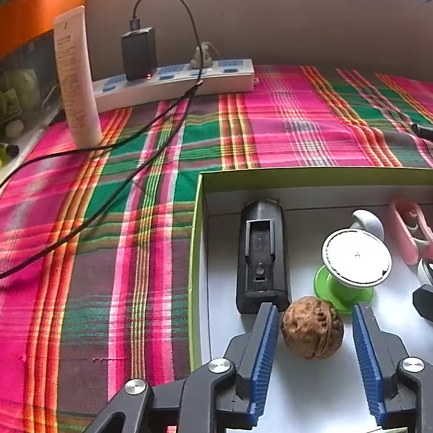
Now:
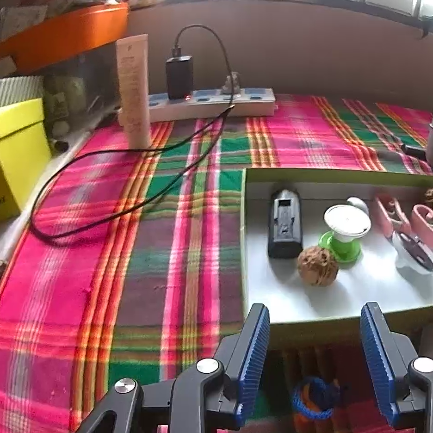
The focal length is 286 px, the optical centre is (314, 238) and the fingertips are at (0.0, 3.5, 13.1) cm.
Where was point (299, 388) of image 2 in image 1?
out of view
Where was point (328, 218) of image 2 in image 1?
[328, 254]
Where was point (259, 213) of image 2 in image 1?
[227, 239]
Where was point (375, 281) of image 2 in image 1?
[391, 326]
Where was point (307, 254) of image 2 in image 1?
[297, 314]
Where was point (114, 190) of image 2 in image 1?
[52, 208]
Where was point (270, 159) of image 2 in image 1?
[245, 149]
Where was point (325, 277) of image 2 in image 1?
[325, 348]
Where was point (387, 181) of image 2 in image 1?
[405, 180]
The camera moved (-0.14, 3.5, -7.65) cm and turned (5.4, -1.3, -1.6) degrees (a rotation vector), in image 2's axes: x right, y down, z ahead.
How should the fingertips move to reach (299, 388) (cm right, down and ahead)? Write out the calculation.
Match in image 1: out of view, so can't triangulate
Depth by eye ≈ 13.3 cm
Right of the camera ≈ -0.8 cm
Down from the camera ≈ 7.8 cm
From the fingertips = (right, down, depth) − fingertips = (-0.8, 7.8, 13.3) − (0.0, 3.5, 13.1) = (-0.8, 4.3, 0.2) cm
Would closing now pinch that exact spot? no
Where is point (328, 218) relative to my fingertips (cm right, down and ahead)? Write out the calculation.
Match in image 1: (328, 254)
Lens distortion: small
With the camera's turn undone = (328, 254) rotated by (-5.4, 1.3, 1.6) degrees = (334, 282)
Parallax in y = 282 − 218 = 64 px
Pixels from centre = 282 − 238 = 44 px
Depth = (focal length × move down − pixels from centre × move ahead) / parallax = (286 × 3.5 − 44 × (-7.65)) / 64 = (1001 − (-336.6)) / 64 = 1337.6 / 64 = 20.9 cm
Right of the camera = (x − centre x) × depth / focal length = (328 − 314) × 20.9 / 286 = 1.0 cm
Down from the camera = (y − centre y) × depth / focal length = (218 − 238) × 20.9 / 286 = -1.5 cm
From the fingertips = (right, down, depth) − fingertips = (1.0, -1.5, 20.9) − (0.0, 3.5, 13.1) = (1.0, -5.0, 7.8) cm
Would closing now pinch that exact spot? no
